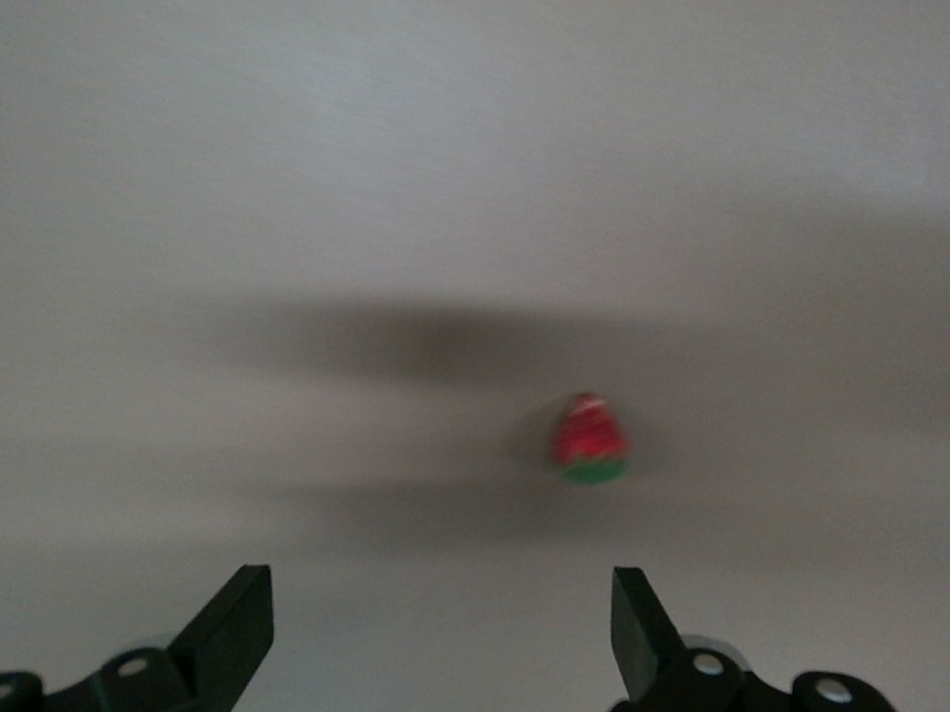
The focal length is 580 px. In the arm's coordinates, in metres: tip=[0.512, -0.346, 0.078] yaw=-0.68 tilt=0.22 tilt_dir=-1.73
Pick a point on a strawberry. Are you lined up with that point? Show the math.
Strawberry: at (591, 448)
Going straight down, the gripper lands at: (432, 451)
Offset right in the picture ≈ 0.065 m
Offset up in the picture ≈ 0.004 m
Picture right, in the arm's axes = (cos(yaw), sin(yaw)) = (cos(-0.68), sin(-0.68)) = (0.778, -0.629)
Picture up, in the arm's axes = (-sin(yaw), cos(yaw)) = (0.629, 0.778)
Move = offset right × picture right + offset up × picture up = 0.065 × (0.778, -0.629) + 0.004 × (0.629, 0.778) = (0.053, -0.038) m
New position = tip + move = (0.512, -0.346) + (0.053, -0.038) = (0.565, -0.384) m
Distance to move = √(0.053² + (-0.038)²) = 0.065 m
Lined up (within 0.02 m)? 0.065 ≥ 0.02, so no
